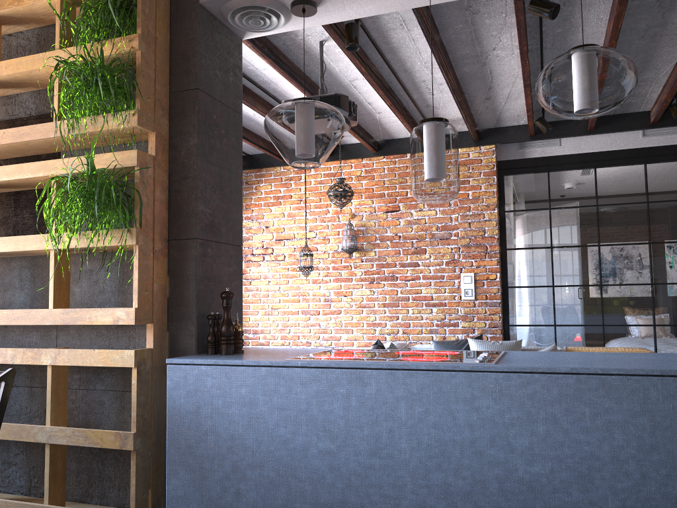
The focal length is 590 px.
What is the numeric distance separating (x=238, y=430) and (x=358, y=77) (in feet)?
9.82

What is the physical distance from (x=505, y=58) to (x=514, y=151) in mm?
1867

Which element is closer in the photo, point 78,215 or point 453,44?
point 78,215

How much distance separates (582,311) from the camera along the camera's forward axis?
553cm

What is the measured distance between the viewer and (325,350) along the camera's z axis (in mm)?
2571

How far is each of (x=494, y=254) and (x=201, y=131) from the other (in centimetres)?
372

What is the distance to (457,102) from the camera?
458 cm

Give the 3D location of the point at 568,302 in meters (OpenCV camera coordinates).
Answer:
(2.19, 0.43, 5.58)

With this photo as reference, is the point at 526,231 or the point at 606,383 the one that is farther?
the point at 526,231

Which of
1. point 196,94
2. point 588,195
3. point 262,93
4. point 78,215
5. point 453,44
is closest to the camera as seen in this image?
point 78,215

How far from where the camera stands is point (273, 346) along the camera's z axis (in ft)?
20.9

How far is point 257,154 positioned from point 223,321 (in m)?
4.31

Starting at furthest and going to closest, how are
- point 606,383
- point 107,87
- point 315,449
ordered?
1. point 107,87
2. point 315,449
3. point 606,383

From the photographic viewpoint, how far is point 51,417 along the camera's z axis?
8.26 ft

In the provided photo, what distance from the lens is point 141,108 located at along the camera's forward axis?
2.47m

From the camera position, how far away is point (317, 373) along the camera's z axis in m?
2.11

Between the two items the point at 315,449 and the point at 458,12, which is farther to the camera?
the point at 458,12

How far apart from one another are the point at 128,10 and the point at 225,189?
88cm

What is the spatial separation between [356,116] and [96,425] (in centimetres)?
232

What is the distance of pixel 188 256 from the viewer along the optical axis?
2.57m

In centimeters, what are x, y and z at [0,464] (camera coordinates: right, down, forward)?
(-164, 100, 284)

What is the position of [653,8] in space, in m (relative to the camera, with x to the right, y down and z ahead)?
(1.83, -1.44, 3.40)

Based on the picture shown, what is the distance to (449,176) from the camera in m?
2.33
